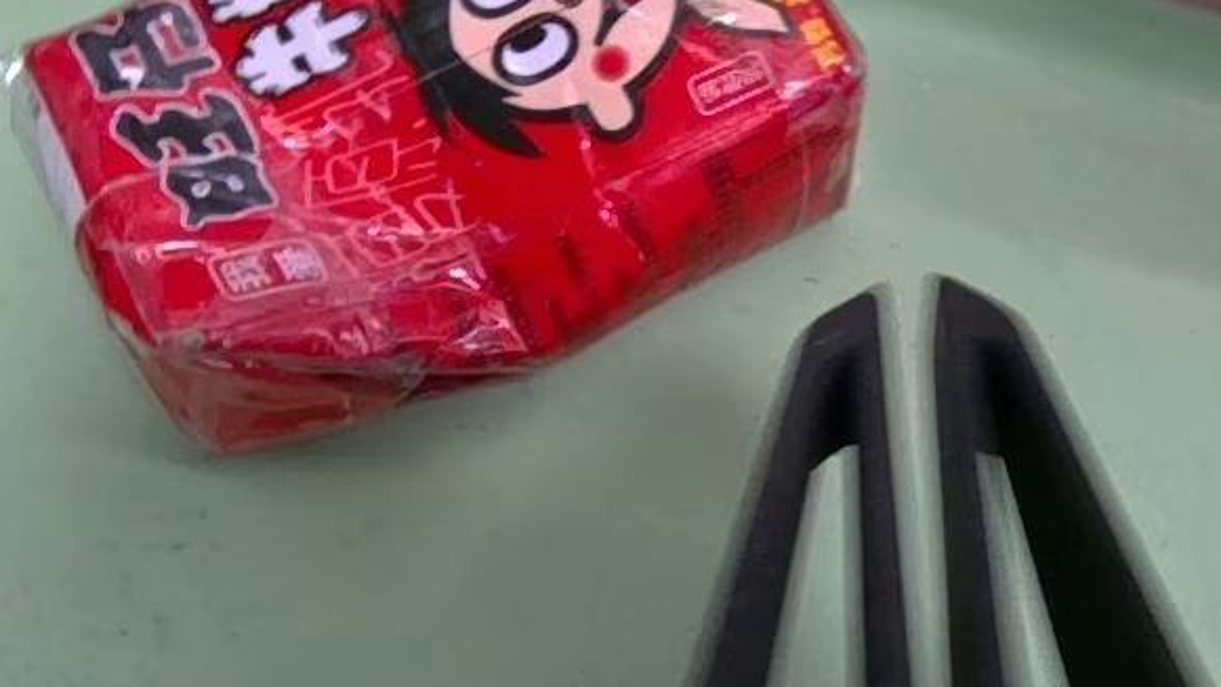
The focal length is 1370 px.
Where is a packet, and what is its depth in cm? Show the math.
Position in the image: (433, 120)
Edges: (83, 266), (835, 10)
Size in the image = √((835 − 83)² + (266 − 10)²) = 794 px
Real size ≈ 8.8 cm
Depth = focal length × real size / size in the image = 1370 × 8.8 / 794 = 15.2 cm
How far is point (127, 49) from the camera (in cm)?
15.2
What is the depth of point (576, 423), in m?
0.169
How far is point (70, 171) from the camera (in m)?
0.148
